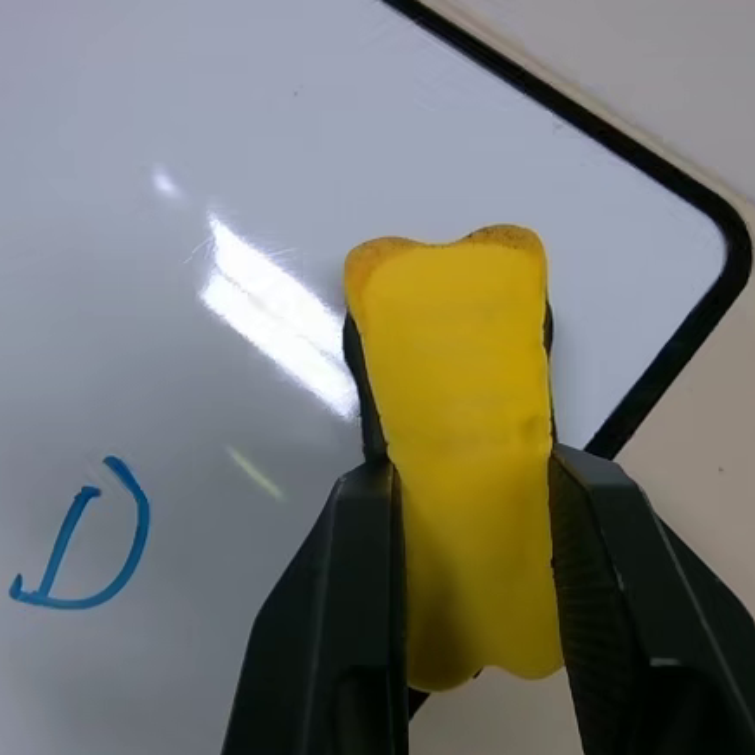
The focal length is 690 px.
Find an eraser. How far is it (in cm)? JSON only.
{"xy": [459, 468], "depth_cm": 9.6}
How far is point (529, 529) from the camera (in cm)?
9.6
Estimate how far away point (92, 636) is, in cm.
12.6
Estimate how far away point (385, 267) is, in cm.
10.3
